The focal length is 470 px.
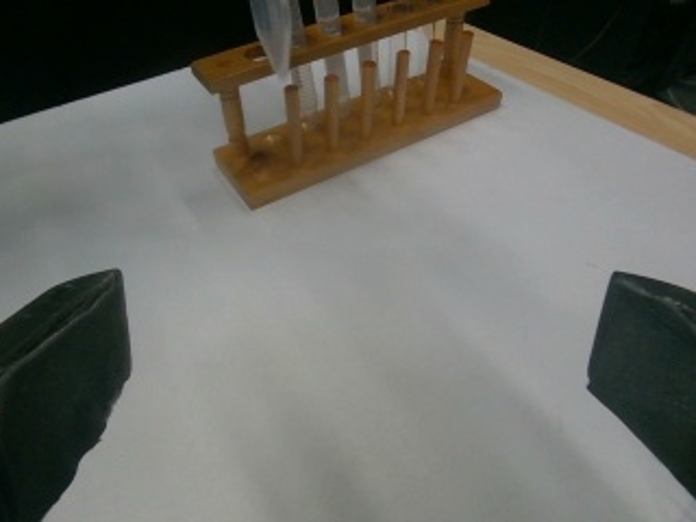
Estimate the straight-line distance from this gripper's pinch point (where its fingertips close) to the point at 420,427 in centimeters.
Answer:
14.0

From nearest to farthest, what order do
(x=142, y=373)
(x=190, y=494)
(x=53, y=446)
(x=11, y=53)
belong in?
(x=53, y=446), (x=190, y=494), (x=142, y=373), (x=11, y=53)

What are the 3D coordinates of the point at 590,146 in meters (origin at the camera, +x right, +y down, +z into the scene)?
(0.187, -0.088, 0.381)

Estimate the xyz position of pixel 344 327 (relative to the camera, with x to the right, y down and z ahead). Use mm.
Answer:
(-2, 37, 266)

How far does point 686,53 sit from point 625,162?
142.0cm

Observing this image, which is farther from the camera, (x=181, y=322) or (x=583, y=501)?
(x=181, y=322)

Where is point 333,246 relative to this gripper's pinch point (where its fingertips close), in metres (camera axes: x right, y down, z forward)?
(-0.009, -0.016, 0.197)

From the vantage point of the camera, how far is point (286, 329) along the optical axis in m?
0.265

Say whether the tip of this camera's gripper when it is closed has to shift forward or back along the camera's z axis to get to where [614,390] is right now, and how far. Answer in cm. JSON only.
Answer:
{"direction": "back", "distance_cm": 2.8}

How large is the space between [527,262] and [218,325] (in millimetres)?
190

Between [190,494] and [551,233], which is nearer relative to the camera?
[190,494]

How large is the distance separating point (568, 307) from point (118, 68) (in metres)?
0.985

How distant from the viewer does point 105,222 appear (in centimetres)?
32.5

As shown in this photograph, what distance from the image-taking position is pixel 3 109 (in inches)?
35.76

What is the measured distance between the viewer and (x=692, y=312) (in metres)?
0.072

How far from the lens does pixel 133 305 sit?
0.275 metres

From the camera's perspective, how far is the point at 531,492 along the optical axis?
0.209m

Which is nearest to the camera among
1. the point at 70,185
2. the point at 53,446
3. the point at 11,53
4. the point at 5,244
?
the point at 53,446

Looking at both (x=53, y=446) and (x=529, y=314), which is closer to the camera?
(x=53, y=446)

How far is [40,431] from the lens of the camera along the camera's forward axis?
6.0cm

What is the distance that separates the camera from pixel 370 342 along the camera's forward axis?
0.852ft

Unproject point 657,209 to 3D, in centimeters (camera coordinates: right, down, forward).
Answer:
(20.5, -3.4, 33.0)

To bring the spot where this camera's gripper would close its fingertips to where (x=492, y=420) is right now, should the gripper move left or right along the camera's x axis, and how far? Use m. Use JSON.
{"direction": "right", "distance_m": 0.069}

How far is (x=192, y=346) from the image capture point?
25.6 centimetres

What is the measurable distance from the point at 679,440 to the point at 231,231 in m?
0.281

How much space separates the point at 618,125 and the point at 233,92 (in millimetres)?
339

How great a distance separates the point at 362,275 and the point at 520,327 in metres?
0.094
